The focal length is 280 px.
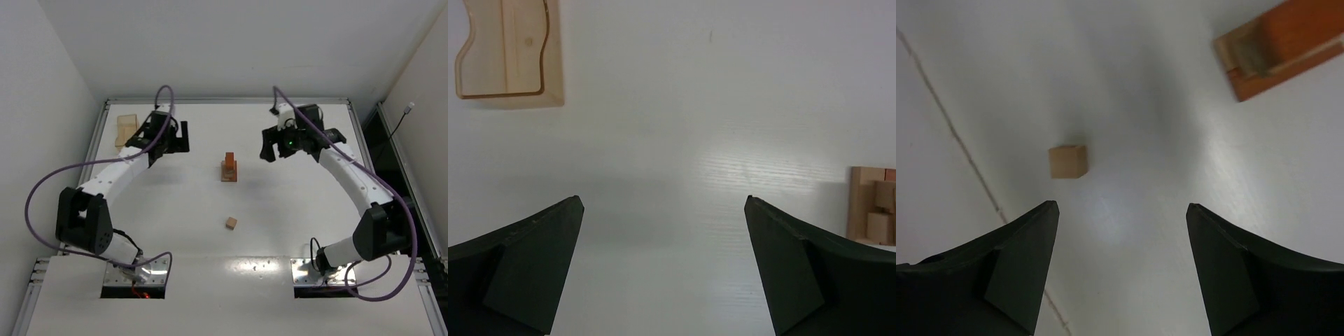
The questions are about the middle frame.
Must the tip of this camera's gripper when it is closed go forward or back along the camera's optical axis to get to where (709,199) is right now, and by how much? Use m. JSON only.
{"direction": "forward", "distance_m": 0.171}

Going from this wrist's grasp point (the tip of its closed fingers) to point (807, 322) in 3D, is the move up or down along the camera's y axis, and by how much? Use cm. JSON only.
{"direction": "down", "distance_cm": 2.8}

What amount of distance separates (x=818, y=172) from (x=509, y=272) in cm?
32.8

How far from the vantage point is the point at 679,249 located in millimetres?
319

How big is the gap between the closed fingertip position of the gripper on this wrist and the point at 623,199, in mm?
177

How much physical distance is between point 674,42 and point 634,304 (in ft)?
1.017

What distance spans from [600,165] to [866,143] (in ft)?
1.043

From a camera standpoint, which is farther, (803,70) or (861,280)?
(803,70)

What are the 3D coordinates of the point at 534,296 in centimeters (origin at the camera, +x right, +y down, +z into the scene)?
(-5.1, 4.7, 9.9)

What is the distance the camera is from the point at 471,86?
0.856 feet

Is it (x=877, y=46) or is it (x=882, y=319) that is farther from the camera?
(x=877, y=46)

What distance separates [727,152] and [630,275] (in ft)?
0.599

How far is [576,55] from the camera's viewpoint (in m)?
0.316

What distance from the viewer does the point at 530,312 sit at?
0.097 meters

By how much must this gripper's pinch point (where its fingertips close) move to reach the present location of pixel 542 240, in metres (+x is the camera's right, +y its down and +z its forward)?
(-0.044, 0.009, -0.045)

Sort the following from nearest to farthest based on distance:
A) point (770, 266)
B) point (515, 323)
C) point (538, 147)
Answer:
point (515, 323) < point (770, 266) < point (538, 147)

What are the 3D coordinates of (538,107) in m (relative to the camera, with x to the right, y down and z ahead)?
(-0.157, -0.069, 0.314)

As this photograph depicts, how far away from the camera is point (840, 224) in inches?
12.81

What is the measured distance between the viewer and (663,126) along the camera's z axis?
31.9 centimetres

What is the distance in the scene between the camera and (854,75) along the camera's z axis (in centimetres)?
32.7

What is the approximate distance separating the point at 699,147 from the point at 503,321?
10.31 inches

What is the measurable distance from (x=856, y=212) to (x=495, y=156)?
42.2 centimetres

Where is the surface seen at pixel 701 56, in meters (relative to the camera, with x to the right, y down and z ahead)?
(0.031, -0.131, 0.321)

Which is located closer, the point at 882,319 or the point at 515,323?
the point at 882,319

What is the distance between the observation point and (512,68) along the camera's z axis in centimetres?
31.2

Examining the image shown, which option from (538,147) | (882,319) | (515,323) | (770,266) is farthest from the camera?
(538,147)

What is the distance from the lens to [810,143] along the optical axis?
1.065 ft
